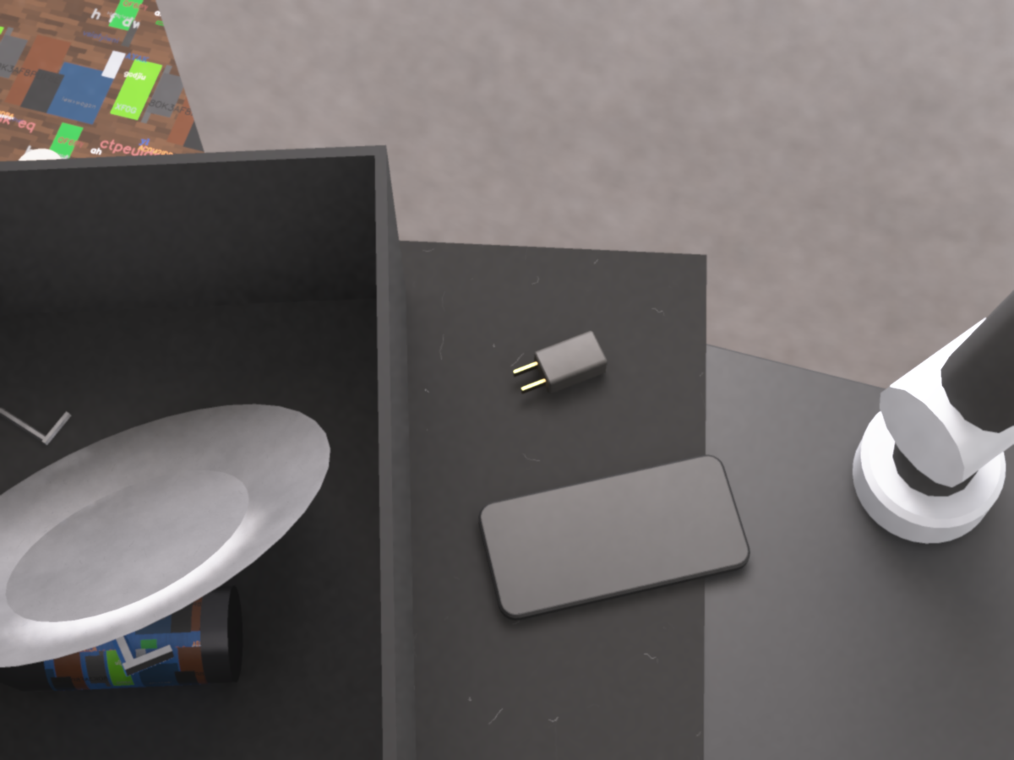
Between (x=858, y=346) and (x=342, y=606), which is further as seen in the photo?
(x=858, y=346)

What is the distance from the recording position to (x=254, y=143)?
1.57 metres

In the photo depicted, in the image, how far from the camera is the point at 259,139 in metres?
1.56

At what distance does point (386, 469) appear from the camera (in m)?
0.81

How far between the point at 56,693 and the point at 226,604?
12.2cm

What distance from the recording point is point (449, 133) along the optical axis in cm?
145.1

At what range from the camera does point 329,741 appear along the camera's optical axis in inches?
36.30

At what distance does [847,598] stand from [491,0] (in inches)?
22.19

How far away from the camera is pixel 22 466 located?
99.4 centimetres

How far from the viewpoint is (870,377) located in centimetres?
163.9

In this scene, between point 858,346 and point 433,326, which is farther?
point 858,346

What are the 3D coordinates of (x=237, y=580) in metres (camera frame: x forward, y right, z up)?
(0.963, -0.160, -0.119)

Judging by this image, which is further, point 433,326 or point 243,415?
point 433,326

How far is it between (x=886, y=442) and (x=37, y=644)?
0.49 m

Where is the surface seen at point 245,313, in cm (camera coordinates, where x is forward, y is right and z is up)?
(103.8, -16.7, 4.2)

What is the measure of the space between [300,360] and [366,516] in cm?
11.4

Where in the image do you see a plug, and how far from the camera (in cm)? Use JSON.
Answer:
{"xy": [566, 363], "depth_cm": 100.6}

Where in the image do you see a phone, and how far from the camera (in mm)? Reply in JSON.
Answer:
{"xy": [613, 537], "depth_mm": 967}

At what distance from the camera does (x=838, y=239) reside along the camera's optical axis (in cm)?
142.7
